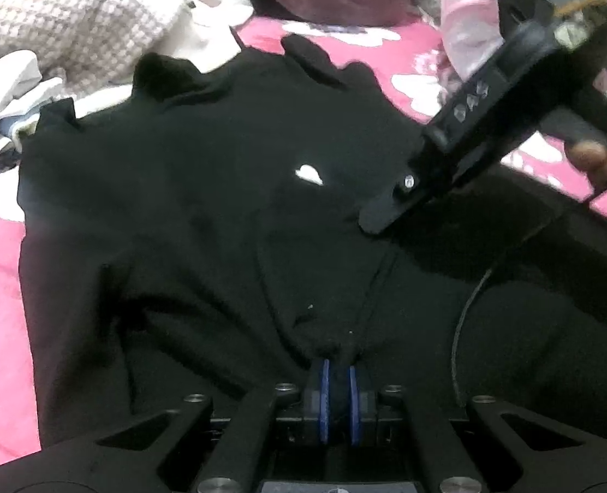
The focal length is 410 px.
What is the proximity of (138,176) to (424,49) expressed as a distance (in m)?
0.631

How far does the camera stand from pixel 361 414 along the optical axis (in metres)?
0.094

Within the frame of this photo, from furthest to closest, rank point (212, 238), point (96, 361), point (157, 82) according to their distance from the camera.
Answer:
point (157, 82), point (212, 238), point (96, 361)

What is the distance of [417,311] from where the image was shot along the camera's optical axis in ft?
0.629

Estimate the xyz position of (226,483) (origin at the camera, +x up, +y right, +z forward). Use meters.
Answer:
(-0.040, -0.014, 0.061)

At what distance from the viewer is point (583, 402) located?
0.158m

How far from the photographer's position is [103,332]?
0.160 metres

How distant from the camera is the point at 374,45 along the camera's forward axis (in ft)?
2.082

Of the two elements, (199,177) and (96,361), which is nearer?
(96,361)

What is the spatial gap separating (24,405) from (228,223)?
0.468 ft

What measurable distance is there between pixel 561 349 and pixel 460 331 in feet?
0.199

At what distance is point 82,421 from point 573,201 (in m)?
0.364

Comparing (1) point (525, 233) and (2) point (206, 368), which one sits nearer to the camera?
(2) point (206, 368)

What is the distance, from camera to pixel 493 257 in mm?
226

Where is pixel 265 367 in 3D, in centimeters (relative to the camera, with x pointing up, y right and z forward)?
(-4.9, -1.6, 16.1)

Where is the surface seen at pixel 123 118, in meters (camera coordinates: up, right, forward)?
(0.107, -0.150, 0.305)

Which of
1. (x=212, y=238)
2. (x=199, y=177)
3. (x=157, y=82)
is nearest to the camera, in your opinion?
(x=212, y=238)

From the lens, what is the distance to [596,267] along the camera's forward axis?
23.0 cm

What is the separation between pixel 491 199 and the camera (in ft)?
0.880

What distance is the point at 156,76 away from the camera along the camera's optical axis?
1.080 feet

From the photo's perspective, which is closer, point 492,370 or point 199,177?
point 492,370

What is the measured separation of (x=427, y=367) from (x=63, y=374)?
155 mm

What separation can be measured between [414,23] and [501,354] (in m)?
0.979
